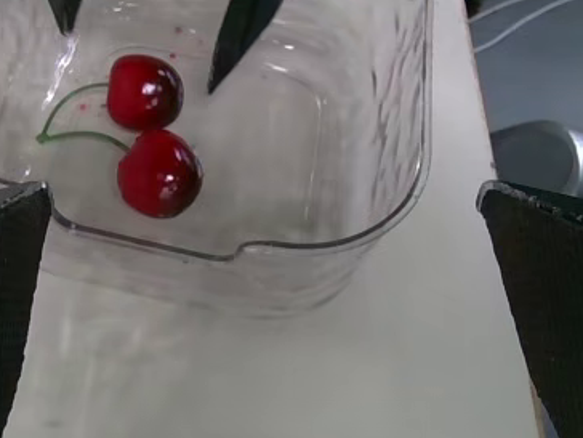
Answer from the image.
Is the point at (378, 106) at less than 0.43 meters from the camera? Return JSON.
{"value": true}
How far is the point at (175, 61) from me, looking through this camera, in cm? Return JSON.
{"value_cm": 27.5}
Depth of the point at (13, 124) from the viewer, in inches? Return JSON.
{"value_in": 9.5}
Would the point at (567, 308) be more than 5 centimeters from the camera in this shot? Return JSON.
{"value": true}
